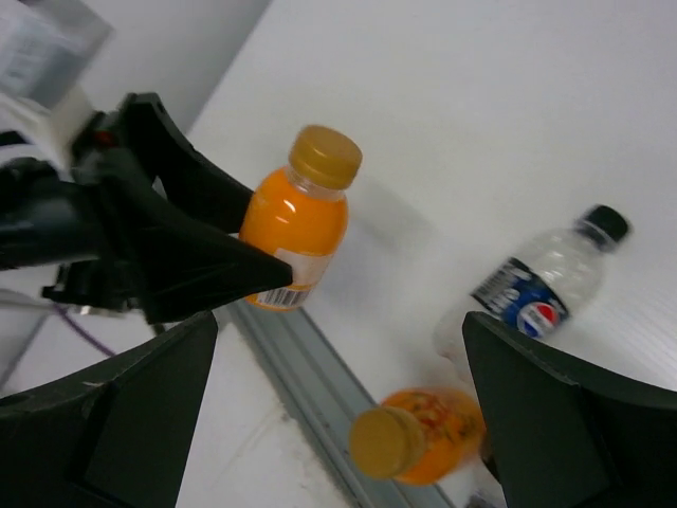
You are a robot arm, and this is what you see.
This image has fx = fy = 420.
Let me check the distance from the spot at <599, 149> to the orange bottle @ <423, 434>. In mm, please. 250 mm or so.
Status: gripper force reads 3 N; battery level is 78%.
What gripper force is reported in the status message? The reported force is 3 N.
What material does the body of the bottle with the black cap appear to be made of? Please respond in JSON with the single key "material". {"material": "clear plastic"}
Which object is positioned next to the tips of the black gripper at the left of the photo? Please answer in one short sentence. An orange bottle with an orange cap is next to the tips of the black gripper.
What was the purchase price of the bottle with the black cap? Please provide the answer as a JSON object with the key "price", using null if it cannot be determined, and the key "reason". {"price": null, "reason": "The purchase price cannot be determined from the photo."}
camera distance: the spot at <599, 149> less than the orange bottle @ <423, 434>? Nope
